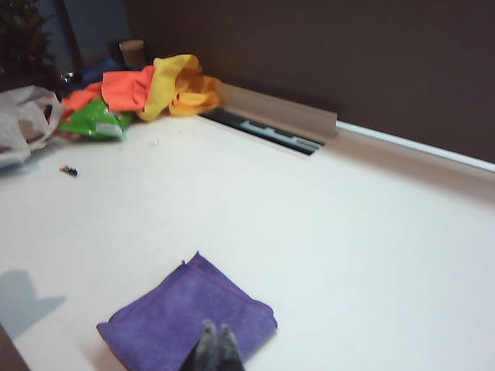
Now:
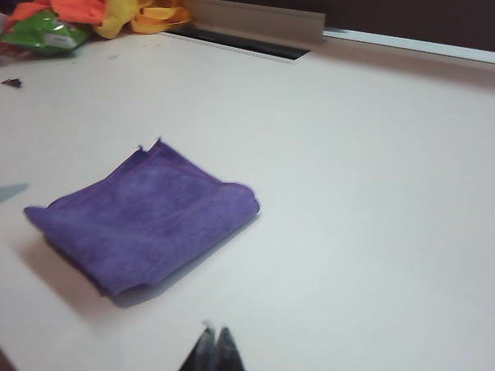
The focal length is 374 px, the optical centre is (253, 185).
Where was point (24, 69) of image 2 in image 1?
[78, 154]
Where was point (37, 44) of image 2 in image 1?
[89, 132]
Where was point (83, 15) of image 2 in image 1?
[129, 102]
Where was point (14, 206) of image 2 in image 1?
[83, 309]
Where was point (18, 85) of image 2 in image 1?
[75, 174]
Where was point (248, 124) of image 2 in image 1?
[269, 229]
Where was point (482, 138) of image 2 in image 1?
[465, 259]
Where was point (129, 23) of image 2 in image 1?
[167, 107]
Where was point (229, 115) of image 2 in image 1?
[253, 218]
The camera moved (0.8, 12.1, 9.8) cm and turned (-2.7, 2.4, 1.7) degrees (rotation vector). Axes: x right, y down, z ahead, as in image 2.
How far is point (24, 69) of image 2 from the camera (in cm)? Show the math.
Same point in image 1: (78, 154)
Lens distortion: small
With the camera's turn undone = (78, 154) rotated by (2.7, -2.4, -1.7) degrees = (56, 141)
Parallax in y = 141 − 69 = 72 px
Pixels from centre = 141 − 185 = -44 px
Depth = (focal length × move down − pixels from centre × move ahead) / parallax = (374 × 12.1 − (-44) × 9.8) / 72 = (4525.4 − (-431.2)) / 72 = 4956.6 / 72 = 68.8 cm
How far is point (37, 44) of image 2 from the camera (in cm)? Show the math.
Same point in image 1: (89, 132)
Lens distortion: small
With the camera's turn undone = (89, 132) rotated by (2.7, -2.4, -1.7) degrees = (67, 118)
Parallax in y = 118 − 44 = 74 px
Pixels from centre = 118 − 185 = -67 px
Depth = (focal length × move down − pixels from centre × move ahead) / parallax = (374 × 12.1 − (-67) × 9.8) / 74 = (4525.4 − (-656.6)) / 74 = 5182 / 74 = 70.0 cm
